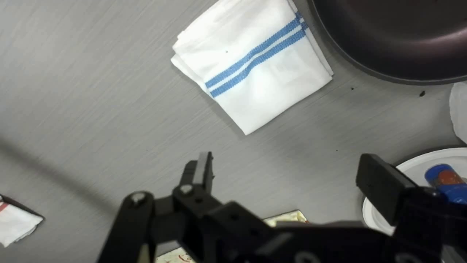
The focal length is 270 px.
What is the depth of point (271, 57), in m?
0.34
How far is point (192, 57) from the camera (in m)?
0.34
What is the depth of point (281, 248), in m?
0.08
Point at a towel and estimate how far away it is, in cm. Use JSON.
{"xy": [249, 54], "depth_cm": 33.7}
